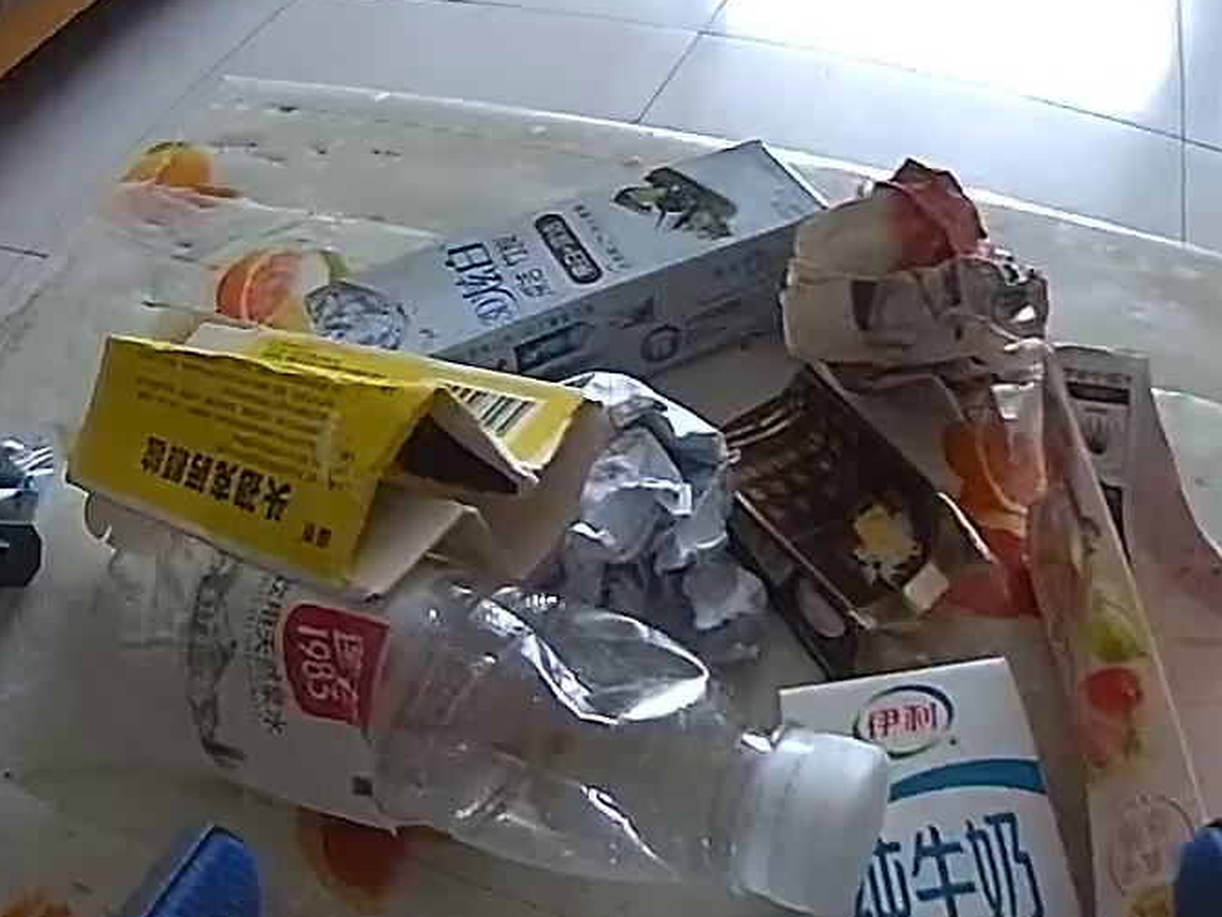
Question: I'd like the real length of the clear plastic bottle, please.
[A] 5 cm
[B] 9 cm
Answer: B

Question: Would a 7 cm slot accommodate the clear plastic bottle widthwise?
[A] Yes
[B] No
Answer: A

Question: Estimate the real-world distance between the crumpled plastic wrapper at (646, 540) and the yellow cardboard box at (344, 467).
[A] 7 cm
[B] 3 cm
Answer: A

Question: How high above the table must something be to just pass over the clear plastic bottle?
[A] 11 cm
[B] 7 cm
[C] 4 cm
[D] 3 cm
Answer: B

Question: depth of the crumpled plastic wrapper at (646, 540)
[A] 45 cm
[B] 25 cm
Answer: B

